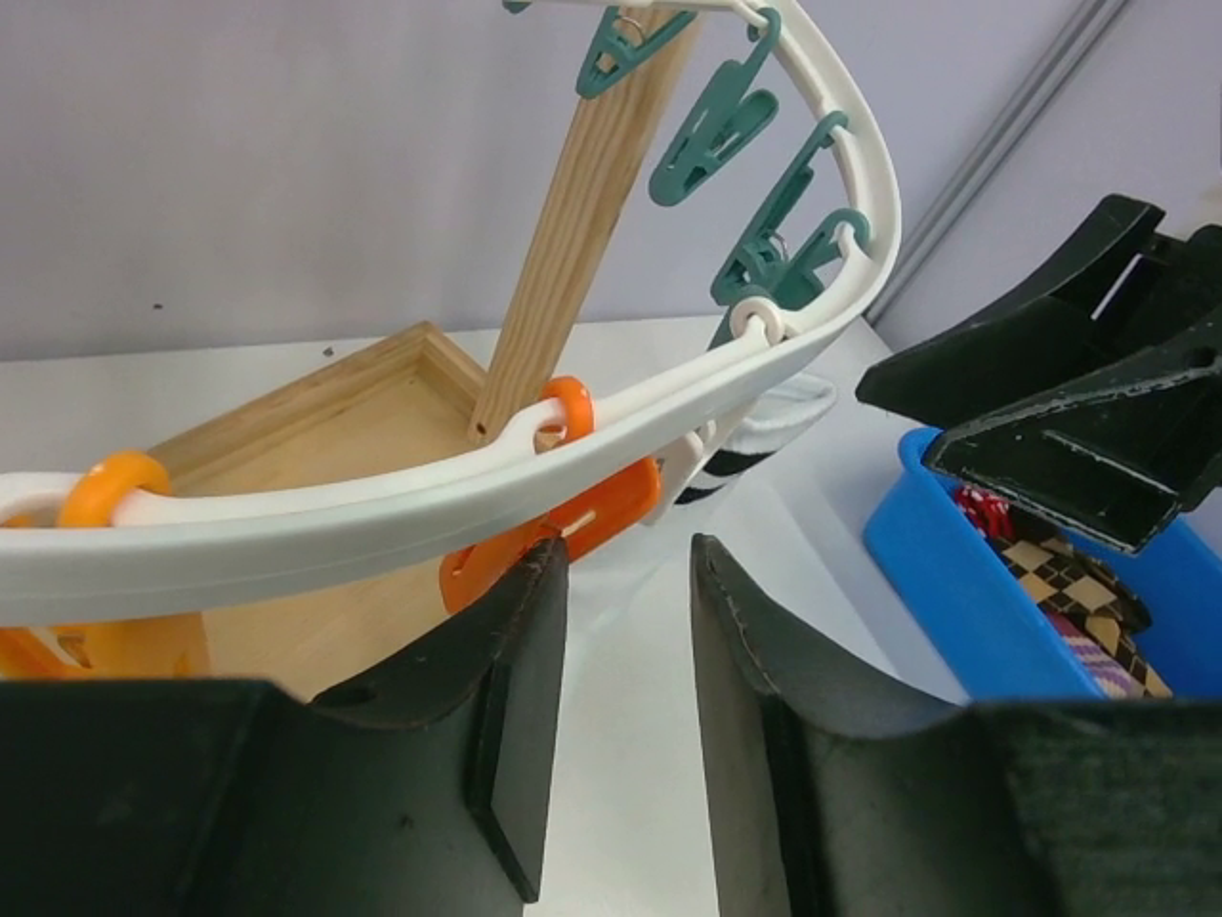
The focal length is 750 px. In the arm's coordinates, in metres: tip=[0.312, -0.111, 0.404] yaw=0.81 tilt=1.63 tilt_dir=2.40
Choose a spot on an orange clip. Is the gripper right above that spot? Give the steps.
Orange clip: at (575, 522)
Where the gripper would land: below the image
Error right in the image ≈ -0.011 m
Error up in the image ≈ 0.003 m
Image right, in the arm's axes = (cos(yaw), sin(yaw)) = (cos(0.81), sin(0.81)) = (0.689, 0.724)
Image up, in the arm's axes = (-sin(yaw), cos(yaw)) = (-0.724, 0.689)
Move = error right × image right + error up × image up = -0.011 × (0.689, 0.724) + 0.003 × (-0.724, 0.689) = (-0.010, -0.006) m
Goal = tip + move = (0.312, -0.111) + (-0.010, -0.006) = (0.302, -0.117) m
Length of the move = √((-0.010)² + (-0.006)²) = 0.012 m
Lined up (within 0.02 m)? 0.012 < 0.02, so yes
